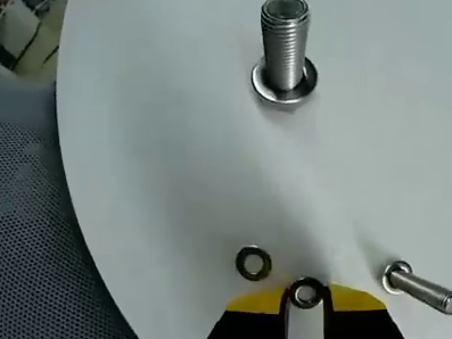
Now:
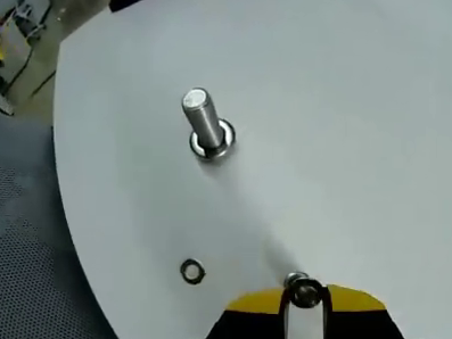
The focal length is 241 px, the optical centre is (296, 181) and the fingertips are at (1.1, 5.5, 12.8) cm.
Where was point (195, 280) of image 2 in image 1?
[258, 275]
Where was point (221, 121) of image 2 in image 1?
[304, 56]
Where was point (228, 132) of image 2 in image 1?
[308, 73]
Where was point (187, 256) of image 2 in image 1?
[243, 243]
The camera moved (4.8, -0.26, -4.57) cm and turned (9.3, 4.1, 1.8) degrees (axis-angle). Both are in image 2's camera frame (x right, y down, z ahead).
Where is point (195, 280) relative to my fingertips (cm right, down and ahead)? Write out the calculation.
Match in image 1: (258, 275)
Lens distortion: too large to triangulate
Estimated depth ≈ 15.7 cm
Right of the camera ≈ -7.5 cm
Down from the camera ≈ 7.4 cm
Offset = (right, down, depth) − fingertips = (-7.5, 7.4, 15.7) − (1.1, 5.5, 12.8) = (-8.6, 1.9, 2.9) cm
Would closing now pinch that exact spot? no
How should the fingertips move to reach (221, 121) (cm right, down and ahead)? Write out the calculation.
Match in image 1: (304, 56)
Lens distortion: large, but it mostly cancels out here
Corrected for the turn = (304, 56) rotated by (-9.3, -4.1, -1.8) degrees = (284, 102)
Disparity in x = 284 − 221 = 63 px
Pixels from centre = 284 − 296 = -12 px
Depth = (focal length × move right − pixels from centre × move ahead) ÷ disparity = (241 × 4.8 − (-12) × (-4.57)) ÷ 63 = (1156.8 − 54.84) ÷ 63 = 1101.96 ÷ 63 = 17.5 cm
Right of the camera ≈ -5.8 cm
Down from the camera ≈ -4.7 cm
Offset = (right, down, depth) − fingertips = (-5.8, -4.7, 17.5) − (1.1, 5.5, 12.8) = (-6.9, -10.2, 4.7) cm
Would closing now pinch that exact spot? no
